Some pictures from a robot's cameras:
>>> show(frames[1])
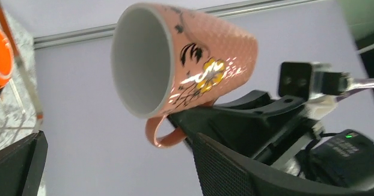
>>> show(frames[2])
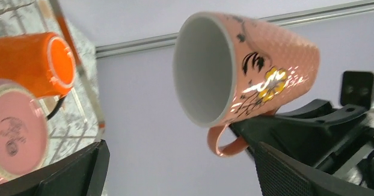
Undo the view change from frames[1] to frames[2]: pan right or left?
Right.
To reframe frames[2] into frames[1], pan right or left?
Right.
